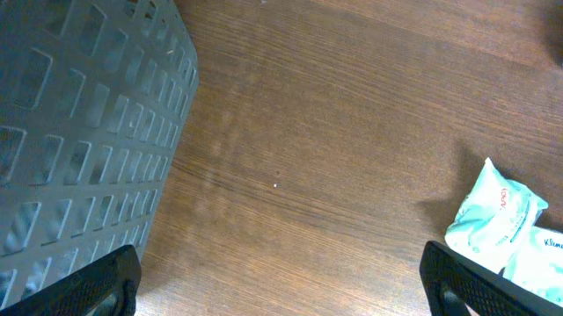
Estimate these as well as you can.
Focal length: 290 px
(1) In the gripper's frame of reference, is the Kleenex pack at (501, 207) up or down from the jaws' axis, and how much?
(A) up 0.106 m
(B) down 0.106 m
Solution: B
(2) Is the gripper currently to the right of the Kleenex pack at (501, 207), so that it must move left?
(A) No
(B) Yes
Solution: A
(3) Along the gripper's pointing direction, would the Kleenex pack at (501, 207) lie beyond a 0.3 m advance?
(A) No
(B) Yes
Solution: A
